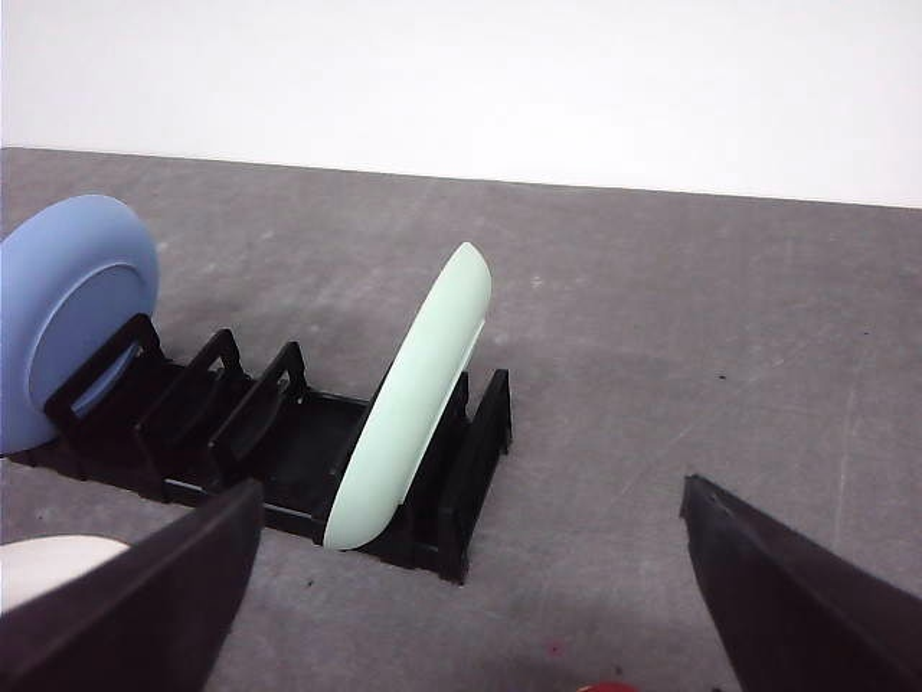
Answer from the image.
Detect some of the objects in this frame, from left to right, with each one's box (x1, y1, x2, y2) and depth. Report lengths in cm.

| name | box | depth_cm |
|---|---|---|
| blue plate | [0, 195, 158, 454] | 42.1 |
| white plate | [0, 535, 127, 611] | 41.4 |
| black dish rack | [10, 314, 511, 584] | 46.7 |

